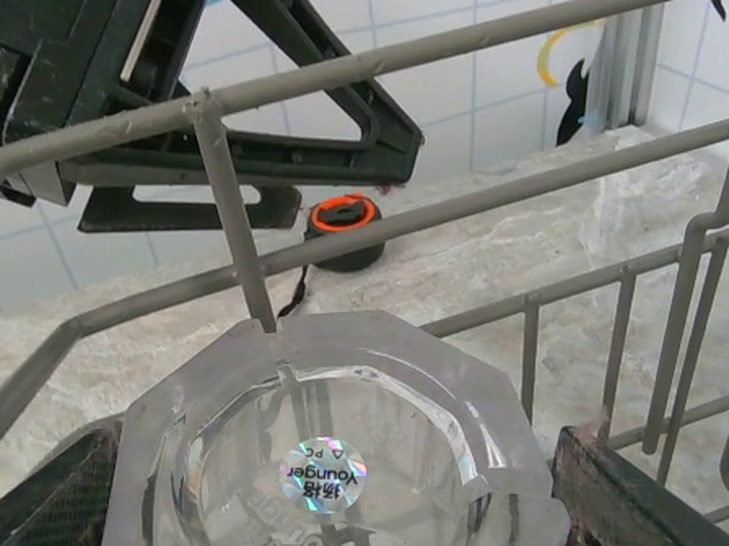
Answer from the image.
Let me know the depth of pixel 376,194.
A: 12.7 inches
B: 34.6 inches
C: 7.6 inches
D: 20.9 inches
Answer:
D
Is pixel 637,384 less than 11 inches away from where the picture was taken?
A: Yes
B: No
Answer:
B
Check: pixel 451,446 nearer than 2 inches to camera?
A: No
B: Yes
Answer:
A
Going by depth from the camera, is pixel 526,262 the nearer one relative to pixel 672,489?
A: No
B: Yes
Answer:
A
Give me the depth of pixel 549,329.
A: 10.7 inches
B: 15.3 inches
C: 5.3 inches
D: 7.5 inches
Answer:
B
